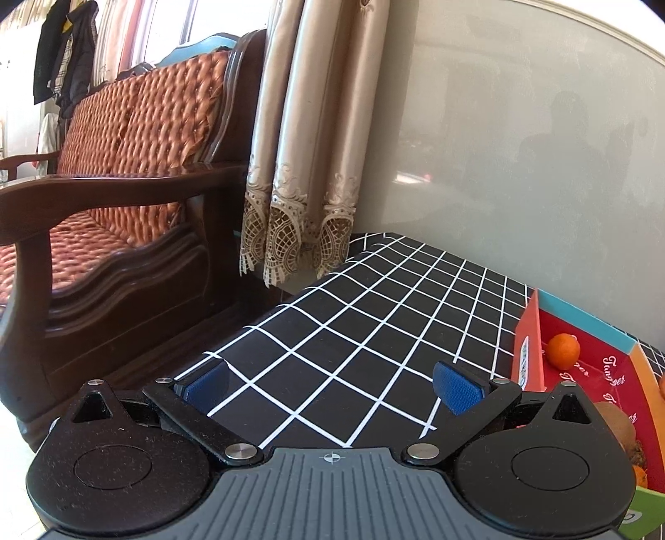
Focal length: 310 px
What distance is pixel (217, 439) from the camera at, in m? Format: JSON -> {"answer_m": 0.064}
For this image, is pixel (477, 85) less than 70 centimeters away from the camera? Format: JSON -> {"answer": true}
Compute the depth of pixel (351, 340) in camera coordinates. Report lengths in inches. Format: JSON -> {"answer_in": 10.4}
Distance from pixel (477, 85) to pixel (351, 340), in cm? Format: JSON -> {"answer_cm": 50.1}
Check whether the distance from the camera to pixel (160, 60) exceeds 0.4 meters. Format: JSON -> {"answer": true}
